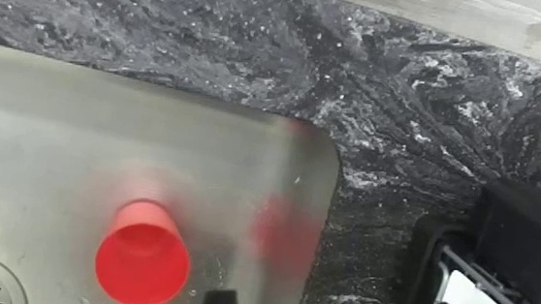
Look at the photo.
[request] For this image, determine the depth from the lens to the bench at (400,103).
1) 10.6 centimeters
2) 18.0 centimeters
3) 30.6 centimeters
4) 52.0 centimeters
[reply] 4)
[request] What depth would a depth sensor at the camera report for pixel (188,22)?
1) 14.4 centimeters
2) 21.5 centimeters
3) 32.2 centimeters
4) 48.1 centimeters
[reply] 4)
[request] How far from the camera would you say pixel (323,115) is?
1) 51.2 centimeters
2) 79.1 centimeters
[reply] 1)
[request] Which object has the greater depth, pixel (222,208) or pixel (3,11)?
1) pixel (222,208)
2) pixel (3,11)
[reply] 1)
